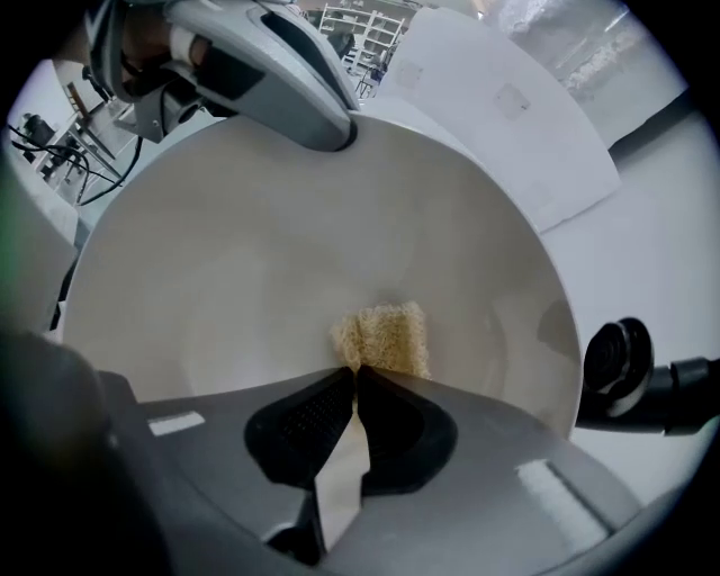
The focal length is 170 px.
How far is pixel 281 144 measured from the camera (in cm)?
7.9

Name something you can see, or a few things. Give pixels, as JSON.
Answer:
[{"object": "pan", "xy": [280, 259]}]

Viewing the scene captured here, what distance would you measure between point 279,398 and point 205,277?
8.5 centimetres

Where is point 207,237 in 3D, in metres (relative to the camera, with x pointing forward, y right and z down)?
(0.084, -0.094, -0.029)

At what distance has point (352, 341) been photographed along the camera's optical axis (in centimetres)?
11.3

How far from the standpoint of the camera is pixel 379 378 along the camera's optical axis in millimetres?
89

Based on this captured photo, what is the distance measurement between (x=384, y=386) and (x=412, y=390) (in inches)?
0.64

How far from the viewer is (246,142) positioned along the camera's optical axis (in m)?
0.074

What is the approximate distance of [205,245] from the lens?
0.084 metres

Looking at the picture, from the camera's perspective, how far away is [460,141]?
0.251 metres

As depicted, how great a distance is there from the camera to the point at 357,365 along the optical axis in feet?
0.363

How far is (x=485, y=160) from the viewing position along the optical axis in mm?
250

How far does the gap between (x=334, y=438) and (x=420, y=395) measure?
7.0 centimetres

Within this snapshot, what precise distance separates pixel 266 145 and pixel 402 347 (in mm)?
159

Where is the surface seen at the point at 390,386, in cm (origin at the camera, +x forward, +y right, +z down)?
(7.6, 1.7, 5.1)
